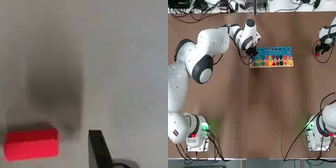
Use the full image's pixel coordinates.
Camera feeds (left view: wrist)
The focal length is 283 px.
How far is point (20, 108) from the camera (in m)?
0.163
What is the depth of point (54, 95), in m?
0.161
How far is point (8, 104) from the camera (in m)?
0.163
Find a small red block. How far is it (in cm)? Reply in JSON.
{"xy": [32, 144], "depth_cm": 16.0}
